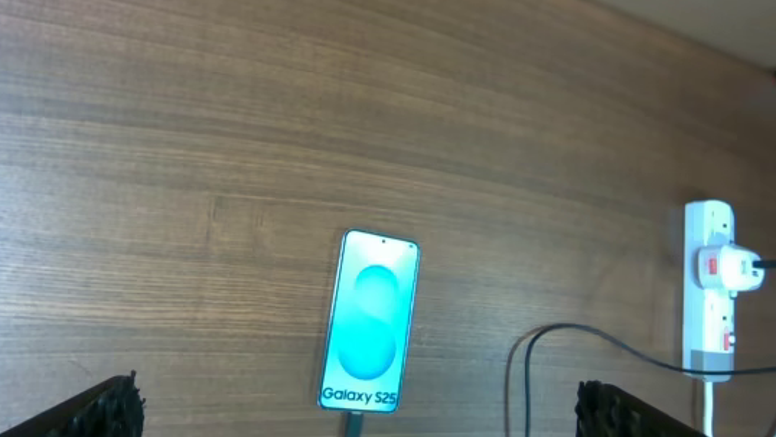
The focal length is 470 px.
The phone — real length? 14.5 cm
Would a 3 cm slot accommodate the phone widthwise? No
Give me the depth of the phone. 39.7 cm
